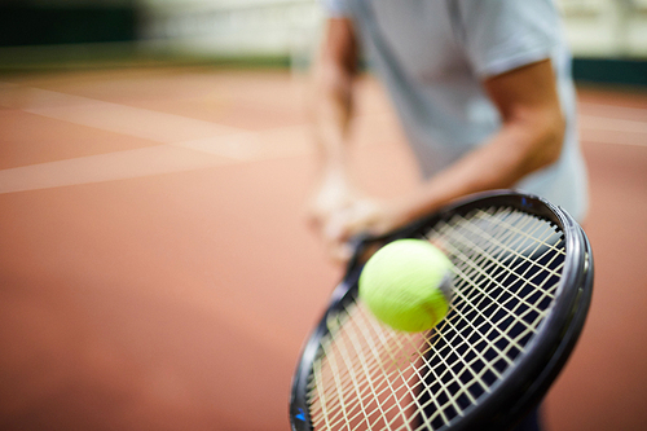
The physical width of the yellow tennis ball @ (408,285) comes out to 7cm.
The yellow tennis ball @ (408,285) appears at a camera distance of 41cm.
